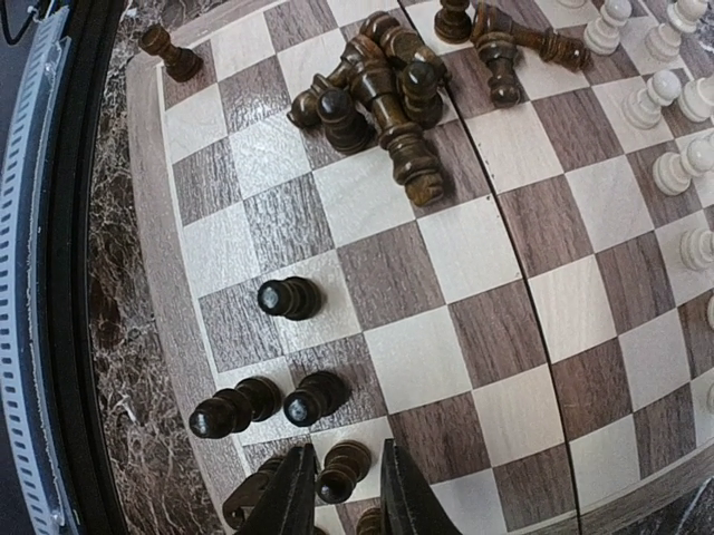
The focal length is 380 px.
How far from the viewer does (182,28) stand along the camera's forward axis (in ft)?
0.533

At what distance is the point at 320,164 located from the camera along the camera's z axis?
0.453ft

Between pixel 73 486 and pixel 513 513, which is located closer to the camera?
pixel 513 513

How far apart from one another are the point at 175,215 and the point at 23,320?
16.8cm

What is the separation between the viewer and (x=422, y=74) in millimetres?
105

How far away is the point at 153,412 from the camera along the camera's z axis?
0.567 ft

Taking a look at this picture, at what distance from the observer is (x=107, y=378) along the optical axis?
7.11 inches

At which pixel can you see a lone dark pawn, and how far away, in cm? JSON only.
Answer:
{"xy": [170, 51], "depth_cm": 14.0}

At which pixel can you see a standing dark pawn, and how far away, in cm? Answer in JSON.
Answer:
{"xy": [345, 466], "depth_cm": 11.1}

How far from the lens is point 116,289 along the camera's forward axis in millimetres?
184

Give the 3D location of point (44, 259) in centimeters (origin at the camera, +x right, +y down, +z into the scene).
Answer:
(-20.2, -0.6, 20.0)

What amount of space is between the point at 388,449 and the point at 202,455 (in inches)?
3.66

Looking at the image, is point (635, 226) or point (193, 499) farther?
point (193, 499)

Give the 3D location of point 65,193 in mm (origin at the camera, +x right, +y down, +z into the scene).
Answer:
(-184, -49, 201)

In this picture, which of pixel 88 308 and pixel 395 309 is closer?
pixel 395 309

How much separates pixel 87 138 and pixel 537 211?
258 mm

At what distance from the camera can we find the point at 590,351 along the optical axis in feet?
0.368

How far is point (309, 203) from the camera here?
0.451 ft

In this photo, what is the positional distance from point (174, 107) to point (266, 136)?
5.5cm
